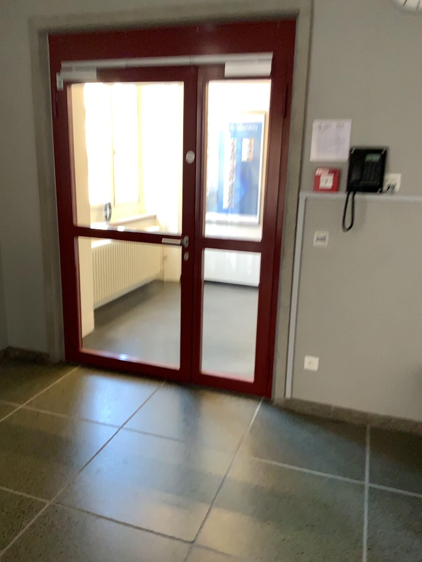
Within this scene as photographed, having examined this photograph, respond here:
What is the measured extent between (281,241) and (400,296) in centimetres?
76

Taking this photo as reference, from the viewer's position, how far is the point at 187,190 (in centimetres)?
307

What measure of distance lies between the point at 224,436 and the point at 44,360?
1.74 m

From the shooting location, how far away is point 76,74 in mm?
3156

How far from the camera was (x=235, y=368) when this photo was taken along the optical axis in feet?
11.8

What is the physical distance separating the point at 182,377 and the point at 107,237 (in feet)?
3.72

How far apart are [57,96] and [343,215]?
6.90ft

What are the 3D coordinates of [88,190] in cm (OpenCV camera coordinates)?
(-106, -73, 407)

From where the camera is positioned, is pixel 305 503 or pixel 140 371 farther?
pixel 140 371

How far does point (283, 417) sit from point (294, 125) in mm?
1805

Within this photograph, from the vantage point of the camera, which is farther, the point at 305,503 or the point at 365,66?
the point at 365,66

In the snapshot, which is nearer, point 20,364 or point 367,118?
point 367,118

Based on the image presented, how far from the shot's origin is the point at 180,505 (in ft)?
7.19

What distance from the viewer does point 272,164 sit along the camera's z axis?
2.86 m

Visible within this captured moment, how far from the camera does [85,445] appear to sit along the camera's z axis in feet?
8.57

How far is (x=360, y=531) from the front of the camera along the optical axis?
2.06 metres

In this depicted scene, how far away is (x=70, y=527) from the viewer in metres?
2.03

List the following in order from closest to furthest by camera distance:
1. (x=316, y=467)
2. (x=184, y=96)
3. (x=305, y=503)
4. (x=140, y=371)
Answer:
(x=305, y=503) < (x=316, y=467) < (x=184, y=96) < (x=140, y=371)

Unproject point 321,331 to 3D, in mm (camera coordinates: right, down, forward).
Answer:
(700, 359, 2955)

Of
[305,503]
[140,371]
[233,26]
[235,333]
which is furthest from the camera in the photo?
[235,333]

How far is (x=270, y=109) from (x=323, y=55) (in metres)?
0.41

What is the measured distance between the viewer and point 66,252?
3473 millimetres

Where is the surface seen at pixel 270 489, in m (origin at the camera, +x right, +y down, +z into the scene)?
(0.30, 1.07, 2.32)
